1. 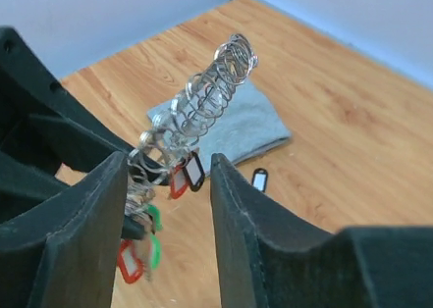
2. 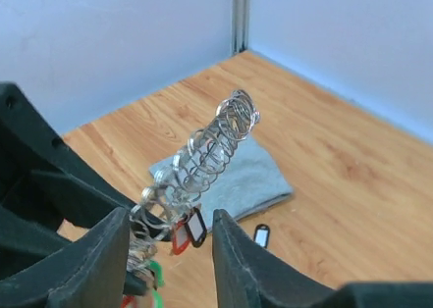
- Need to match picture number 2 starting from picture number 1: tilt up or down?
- up
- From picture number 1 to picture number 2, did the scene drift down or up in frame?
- down
